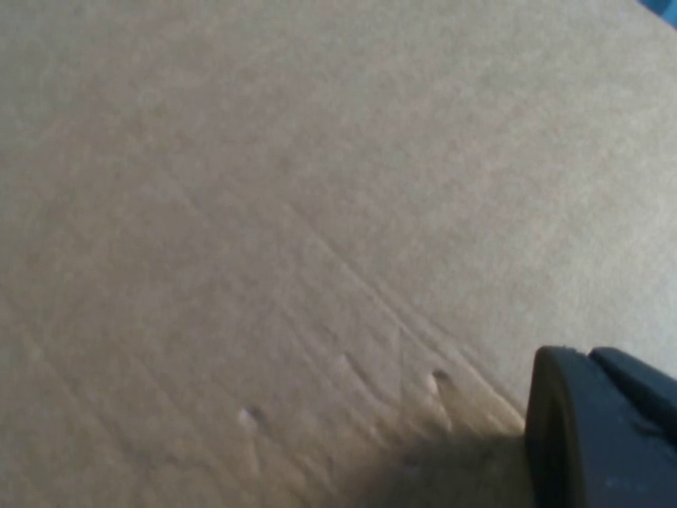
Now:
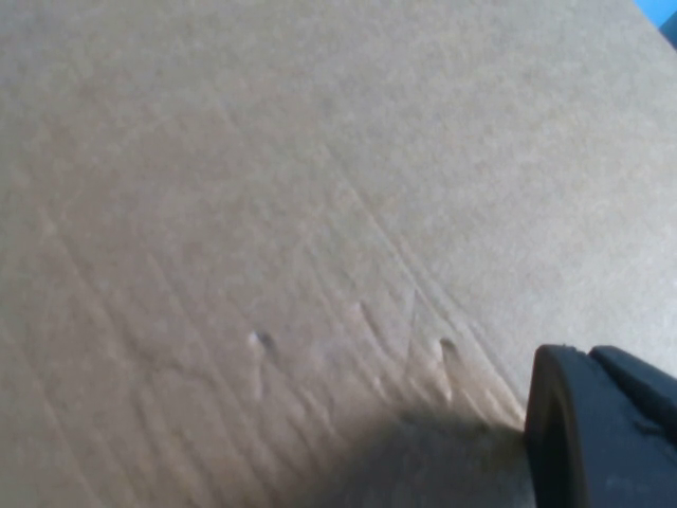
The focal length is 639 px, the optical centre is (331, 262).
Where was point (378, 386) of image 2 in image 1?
[374, 435]
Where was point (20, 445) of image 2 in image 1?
out of view
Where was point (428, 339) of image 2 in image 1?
[420, 374]
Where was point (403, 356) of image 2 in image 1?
[396, 397]
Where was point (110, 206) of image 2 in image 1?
[89, 318]
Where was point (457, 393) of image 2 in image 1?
[458, 423]
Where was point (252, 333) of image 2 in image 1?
[241, 410]
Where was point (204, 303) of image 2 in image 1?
[191, 391]
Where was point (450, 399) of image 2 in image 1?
[451, 431]
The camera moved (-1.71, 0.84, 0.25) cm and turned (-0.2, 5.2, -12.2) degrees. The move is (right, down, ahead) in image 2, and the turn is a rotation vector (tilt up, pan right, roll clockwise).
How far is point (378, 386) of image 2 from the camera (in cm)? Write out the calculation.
Same point in image 1: (374, 435)
Lens distortion: small
Corrected for the turn = (374, 435) rotated by (0.2, -5.2, 12.2) degrees = (279, 432)
Parallax in x = 279 - 378 = -99 px
Pixels from centre = 279 - 331 = -52 px
Depth = (focal length * move right - pixels from centre * move ahead) / parallax = (639 * (-1.71) - (-52) * 0.25) / (-99) = (-1092.69 - (-13)) / (-99) = -1079.69 / (-99) = 10.9 cm
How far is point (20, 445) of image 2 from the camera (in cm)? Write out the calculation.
Same point in image 1: out of view, so can't triangulate
Depth by eye ≈ 8.6 cm
